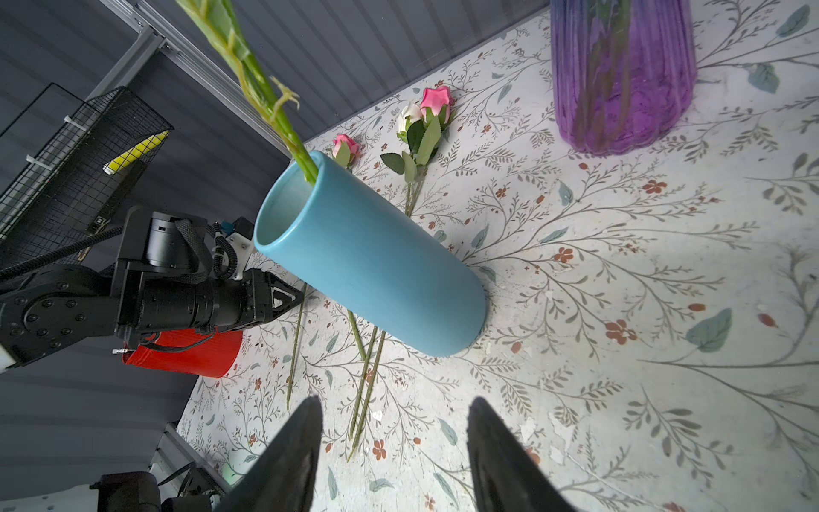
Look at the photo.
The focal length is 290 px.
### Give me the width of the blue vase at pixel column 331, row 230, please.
roughly 7.6 centimeters

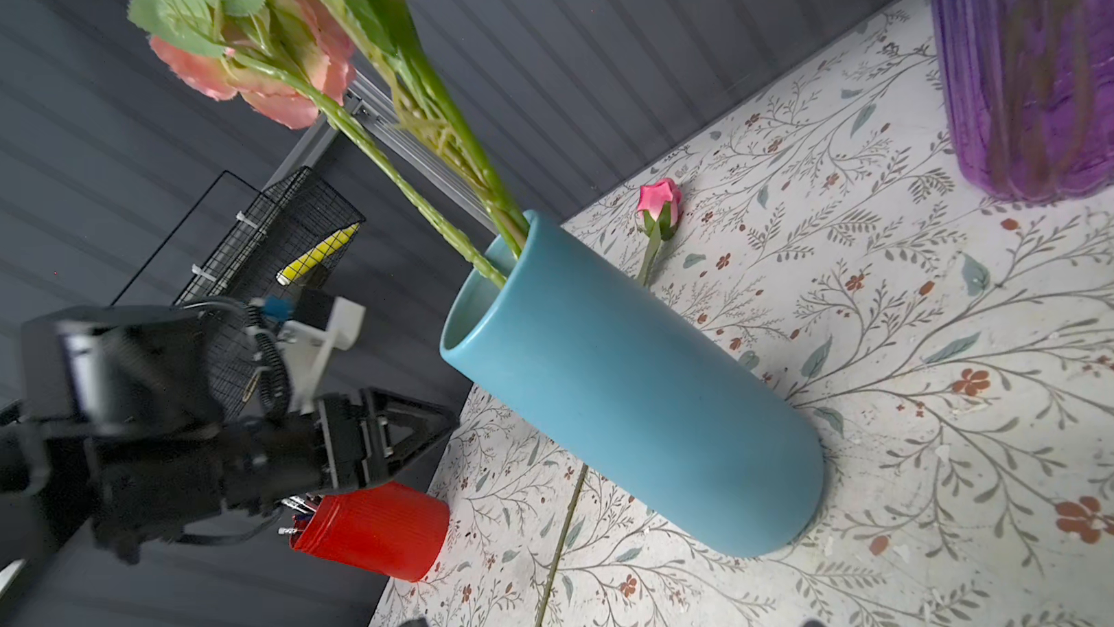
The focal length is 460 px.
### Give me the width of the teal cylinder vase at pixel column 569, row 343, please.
roughly 7.8 centimeters

